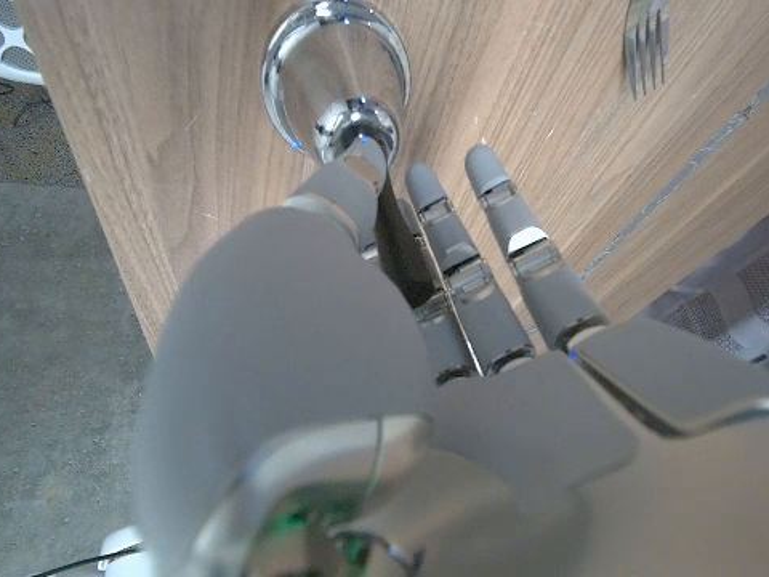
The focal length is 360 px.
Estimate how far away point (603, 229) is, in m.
0.382
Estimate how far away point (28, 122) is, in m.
0.939
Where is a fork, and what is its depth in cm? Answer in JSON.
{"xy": [646, 31], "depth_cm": 21.4}
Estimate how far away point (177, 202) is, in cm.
20.8
